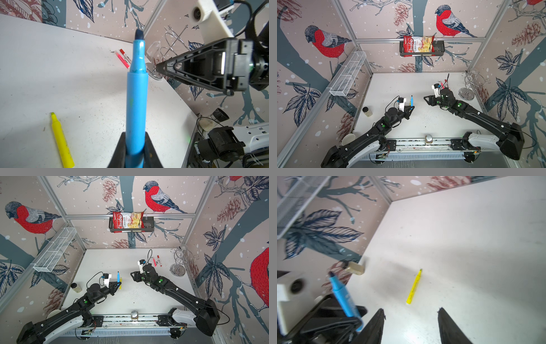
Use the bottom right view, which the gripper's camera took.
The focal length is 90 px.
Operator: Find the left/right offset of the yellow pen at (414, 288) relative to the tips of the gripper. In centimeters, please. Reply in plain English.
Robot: Measured sideways from the fingers, the position of the yellow pen at (414, 288) is 1.5cm right.
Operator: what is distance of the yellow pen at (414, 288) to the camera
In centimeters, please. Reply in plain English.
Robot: The distance between the lens and the yellow pen at (414, 288) is 33.1cm.
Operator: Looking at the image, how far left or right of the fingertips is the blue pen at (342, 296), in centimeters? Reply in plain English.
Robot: Taken left-right from the claw, the blue pen at (342, 296) is located 11.8cm left.
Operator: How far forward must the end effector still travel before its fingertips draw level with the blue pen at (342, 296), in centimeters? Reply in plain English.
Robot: The forward offset of the blue pen at (342, 296) from the gripper's fingertips along the gripper's pointing direction is 5.8cm.
